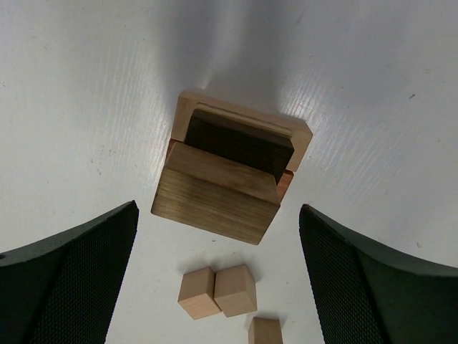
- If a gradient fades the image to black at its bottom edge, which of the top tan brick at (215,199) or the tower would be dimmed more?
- The top tan brick
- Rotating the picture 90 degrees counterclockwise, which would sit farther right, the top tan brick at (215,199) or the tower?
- The top tan brick
